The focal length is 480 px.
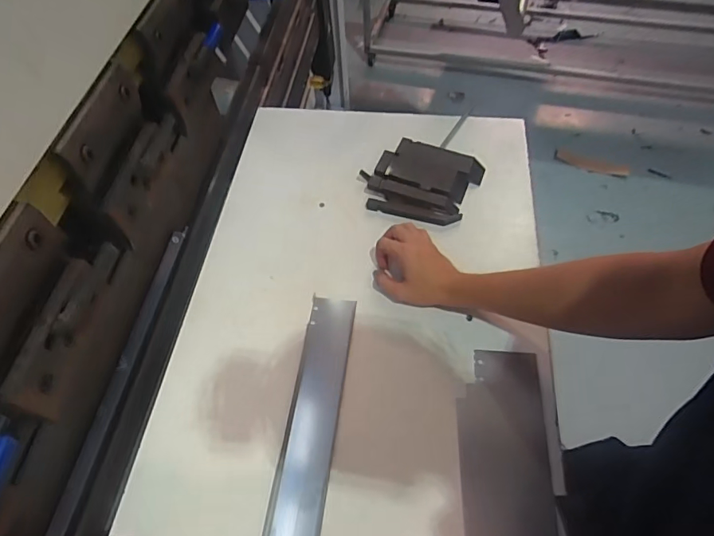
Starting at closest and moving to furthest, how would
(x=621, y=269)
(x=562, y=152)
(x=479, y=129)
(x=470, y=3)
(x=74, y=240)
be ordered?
(x=621, y=269), (x=74, y=240), (x=479, y=129), (x=562, y=152), (x=470, y=3)

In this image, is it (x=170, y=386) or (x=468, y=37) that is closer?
(x=170, y=386)

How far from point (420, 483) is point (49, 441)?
1.320 ft

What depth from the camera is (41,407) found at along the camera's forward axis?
17.50 inches

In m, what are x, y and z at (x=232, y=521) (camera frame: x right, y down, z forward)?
(-0.138, 0.281, 0.530)

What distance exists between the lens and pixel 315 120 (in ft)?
2.891

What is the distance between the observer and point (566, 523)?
1.693ft

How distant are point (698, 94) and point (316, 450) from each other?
2.337 meters

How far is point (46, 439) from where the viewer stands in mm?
494

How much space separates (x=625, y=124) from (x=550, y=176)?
434mm

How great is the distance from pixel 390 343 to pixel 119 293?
1.148 ft

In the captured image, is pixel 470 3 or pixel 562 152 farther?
pixel 470 3

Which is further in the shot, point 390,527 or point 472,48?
point 472,48

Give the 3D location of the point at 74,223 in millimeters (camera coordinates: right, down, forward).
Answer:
(-333, -52, 563)

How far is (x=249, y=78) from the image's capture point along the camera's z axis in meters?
0.963

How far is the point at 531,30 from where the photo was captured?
245.7 cm

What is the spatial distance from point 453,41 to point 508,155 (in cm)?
195.9

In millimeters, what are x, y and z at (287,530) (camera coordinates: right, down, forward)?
(-76, 288, 523)

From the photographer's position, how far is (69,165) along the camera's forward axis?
0.472 m

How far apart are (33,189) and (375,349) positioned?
0.431m

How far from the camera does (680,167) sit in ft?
6.264

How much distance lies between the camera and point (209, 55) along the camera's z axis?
0.703m

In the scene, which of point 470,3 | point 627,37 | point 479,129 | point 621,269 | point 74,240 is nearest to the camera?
point 621,269
